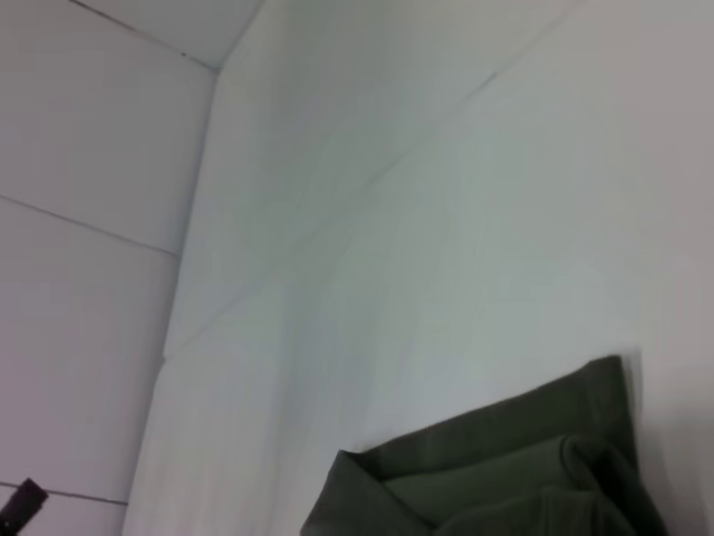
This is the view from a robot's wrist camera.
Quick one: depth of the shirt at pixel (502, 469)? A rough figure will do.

33 centimeters

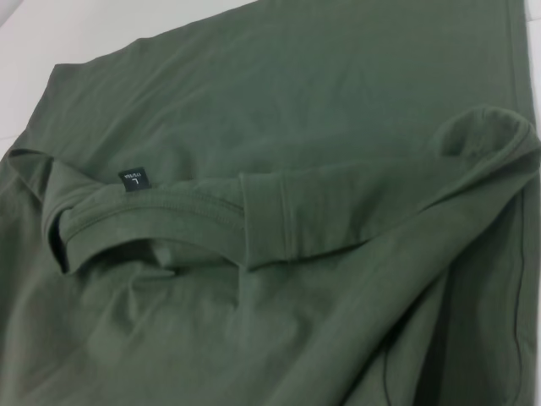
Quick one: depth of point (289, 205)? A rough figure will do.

32 centimeters

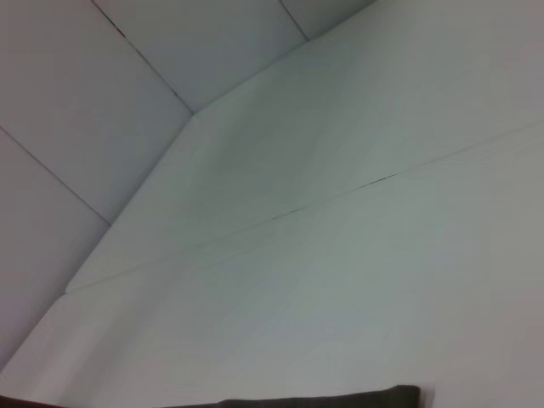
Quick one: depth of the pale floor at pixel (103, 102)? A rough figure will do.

114 centimeters

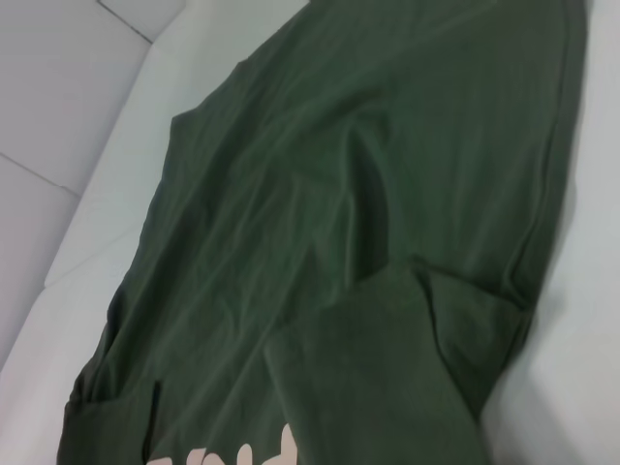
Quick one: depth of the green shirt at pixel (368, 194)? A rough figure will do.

35 centimeters

